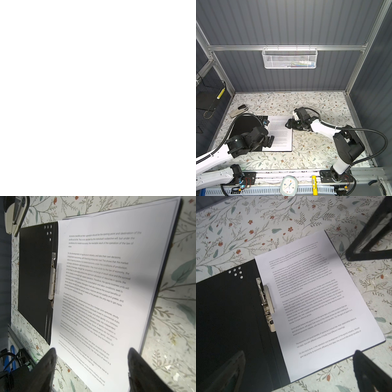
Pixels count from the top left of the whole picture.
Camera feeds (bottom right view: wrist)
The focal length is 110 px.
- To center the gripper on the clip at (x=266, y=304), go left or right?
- Left.
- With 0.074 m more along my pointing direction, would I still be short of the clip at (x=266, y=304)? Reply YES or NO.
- YES.
